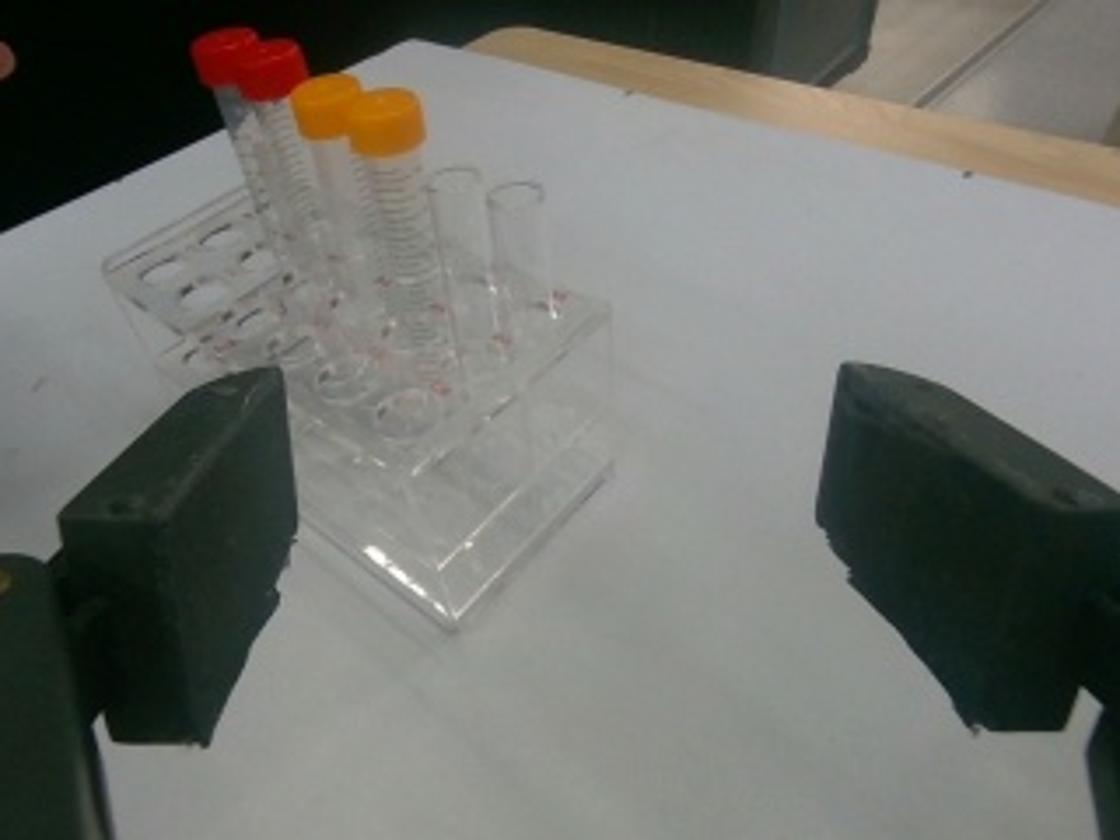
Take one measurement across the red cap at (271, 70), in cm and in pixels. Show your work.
Real size ≈ 1.9 cm
Opposite edges: (239, 70), (306, 70)
Size in pixels = 306 - 239 = 67 px
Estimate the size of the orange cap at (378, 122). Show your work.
Real size ≈ 1.9 cm
Opposite edges: (348, 122), (421, 122)
Size in pixels = 421 - 348 = 73 px
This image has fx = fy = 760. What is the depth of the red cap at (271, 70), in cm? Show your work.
Depth = focal length * real size / size in pixels = 760 * 1.9 / 67 = 21.6 cm
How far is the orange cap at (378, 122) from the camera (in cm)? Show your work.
Depth = focal length * real size / size in pixels = 760 * 1.9 / 73 = 19.8 cm
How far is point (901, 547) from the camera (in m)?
0.087
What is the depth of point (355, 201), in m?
0.224
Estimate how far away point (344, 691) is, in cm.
21.7
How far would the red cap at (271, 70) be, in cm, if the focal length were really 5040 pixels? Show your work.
Depth = focal length * real size / size in pixels = 5040 * 1.9 / 67 = 142.9 cm
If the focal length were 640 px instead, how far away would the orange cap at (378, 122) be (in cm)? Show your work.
Depth = focal length * real size / size in pixels = 640 * 1.9 / 73 = 16.7 cm
